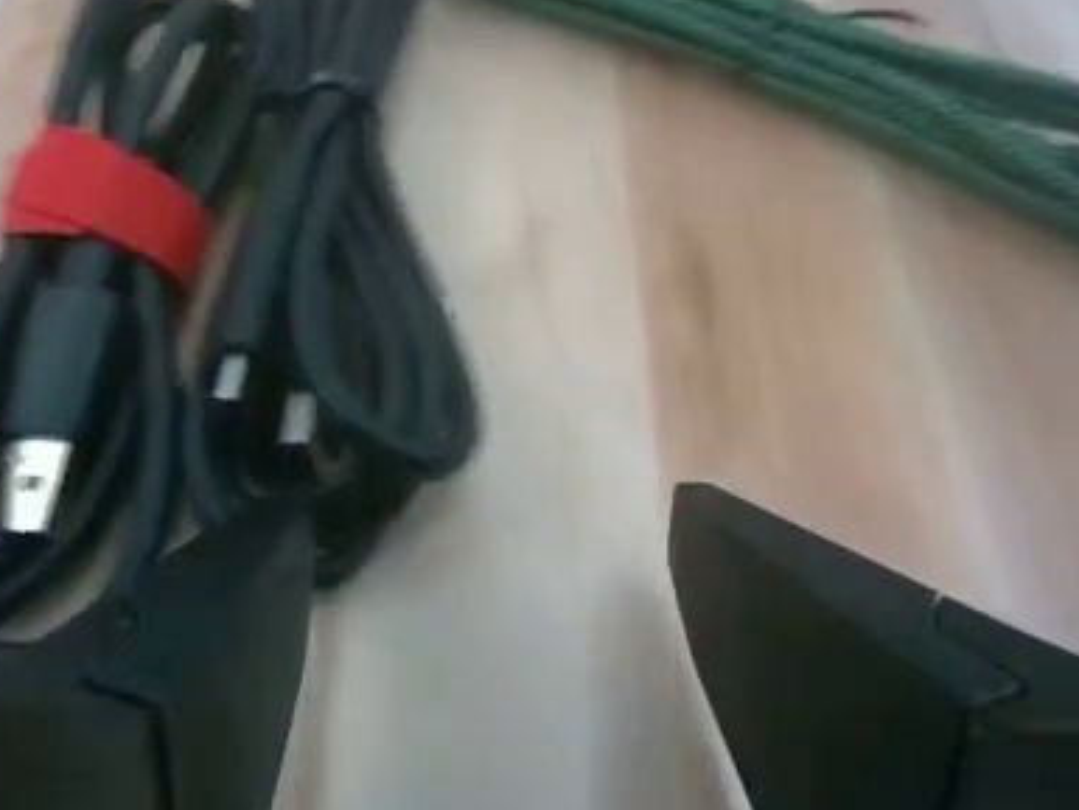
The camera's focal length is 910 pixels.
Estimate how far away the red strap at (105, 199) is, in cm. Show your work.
True size ≈ 2.8 cm
Opposite edges: (15, 172), (208, 231)
Size in pixels = √((208 − 15)² + (231 − 172)²) = 202 px
Distance = focal length × true size ÷ size in pixels = 910 × 2.8 ÷ 202 = 12.6 cm
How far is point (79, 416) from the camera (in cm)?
11.7
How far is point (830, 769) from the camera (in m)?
0.074
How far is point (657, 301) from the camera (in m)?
0.147
